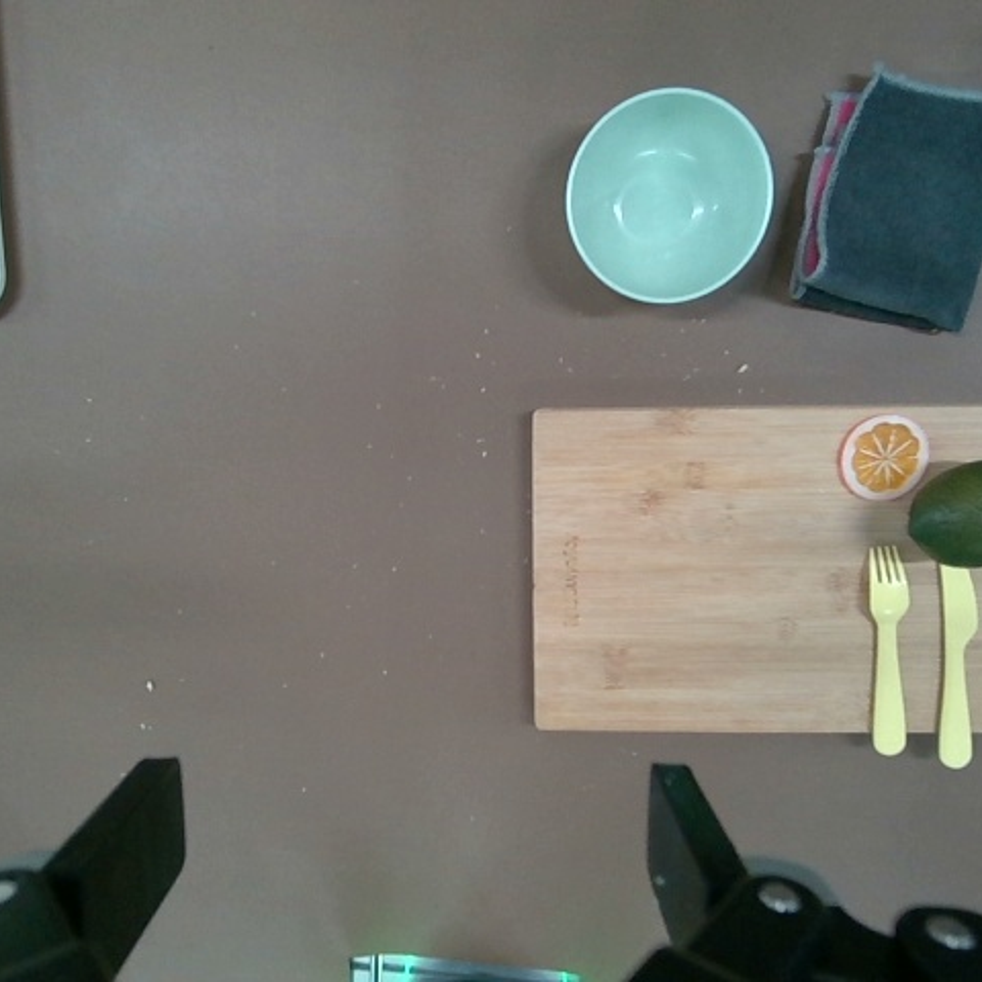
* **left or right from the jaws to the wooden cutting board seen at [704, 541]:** right
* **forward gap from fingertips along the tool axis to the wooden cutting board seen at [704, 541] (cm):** 38
